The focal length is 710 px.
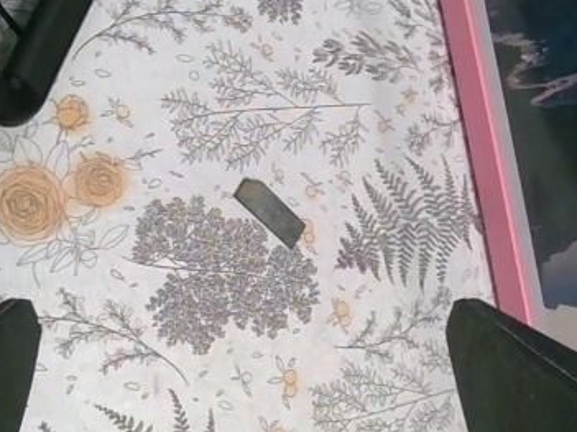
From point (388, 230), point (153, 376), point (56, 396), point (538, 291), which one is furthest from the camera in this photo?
point (538, 291)

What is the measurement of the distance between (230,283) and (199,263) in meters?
0.024

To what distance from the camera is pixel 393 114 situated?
528mm

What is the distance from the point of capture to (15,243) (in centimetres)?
34.5

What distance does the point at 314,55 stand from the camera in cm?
48.9

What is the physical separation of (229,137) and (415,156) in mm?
164

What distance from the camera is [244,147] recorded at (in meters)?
0.440

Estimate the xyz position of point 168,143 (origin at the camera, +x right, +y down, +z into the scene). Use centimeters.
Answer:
(-7.0, -4.2, 40.8)

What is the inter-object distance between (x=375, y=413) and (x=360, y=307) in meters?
0.070

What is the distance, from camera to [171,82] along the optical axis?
41.5 centimetres

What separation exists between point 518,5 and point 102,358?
412mm

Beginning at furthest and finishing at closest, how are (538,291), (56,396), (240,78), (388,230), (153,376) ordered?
(538,291), (388,230), (240,78), (153,376), (56,396)

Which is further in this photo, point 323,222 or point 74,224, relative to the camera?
point 323,222

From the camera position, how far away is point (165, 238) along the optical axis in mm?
396

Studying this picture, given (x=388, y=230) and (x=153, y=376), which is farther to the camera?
(x=388, y=230)

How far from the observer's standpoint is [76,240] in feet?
1.195

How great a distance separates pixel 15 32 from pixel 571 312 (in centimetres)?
43.5

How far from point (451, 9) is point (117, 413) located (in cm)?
40.7

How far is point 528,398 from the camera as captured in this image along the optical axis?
0.357ft

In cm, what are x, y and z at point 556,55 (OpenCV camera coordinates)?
(20.1, -12.1, 54.0)

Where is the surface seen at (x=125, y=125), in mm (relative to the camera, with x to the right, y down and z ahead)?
(-92, -51, 393)

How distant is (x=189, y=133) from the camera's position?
1.369 feet

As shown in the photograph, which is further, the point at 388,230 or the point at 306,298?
the point at 388,230
